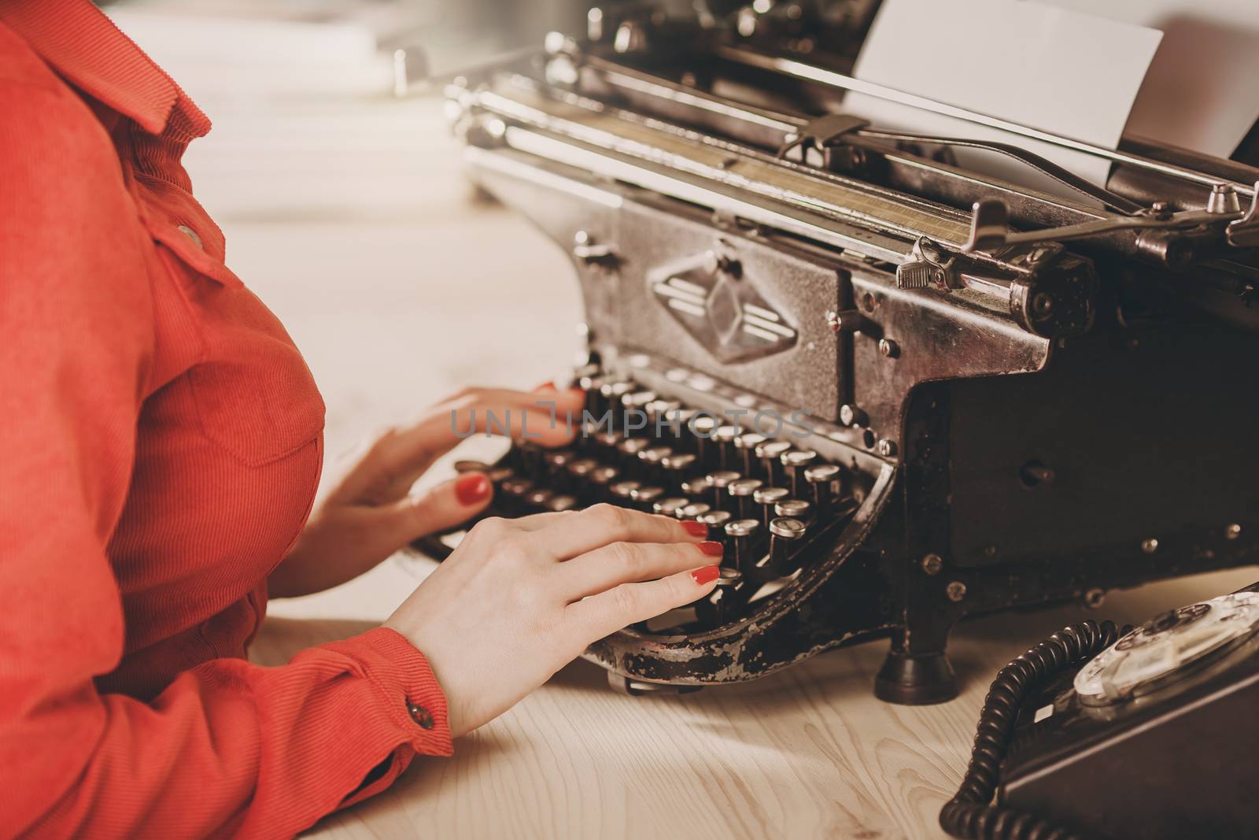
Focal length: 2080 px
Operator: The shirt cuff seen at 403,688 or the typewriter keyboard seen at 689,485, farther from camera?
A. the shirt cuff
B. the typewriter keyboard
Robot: B
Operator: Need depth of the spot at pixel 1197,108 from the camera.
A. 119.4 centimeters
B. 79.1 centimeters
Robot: A
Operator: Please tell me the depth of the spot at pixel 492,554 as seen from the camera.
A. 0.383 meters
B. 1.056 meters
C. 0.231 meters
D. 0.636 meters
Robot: B
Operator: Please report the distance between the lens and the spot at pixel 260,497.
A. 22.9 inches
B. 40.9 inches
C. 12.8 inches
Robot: B
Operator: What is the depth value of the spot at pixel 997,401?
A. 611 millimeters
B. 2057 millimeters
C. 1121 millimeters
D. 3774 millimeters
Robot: C
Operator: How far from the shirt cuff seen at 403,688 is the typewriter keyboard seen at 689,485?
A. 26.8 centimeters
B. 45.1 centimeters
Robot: A
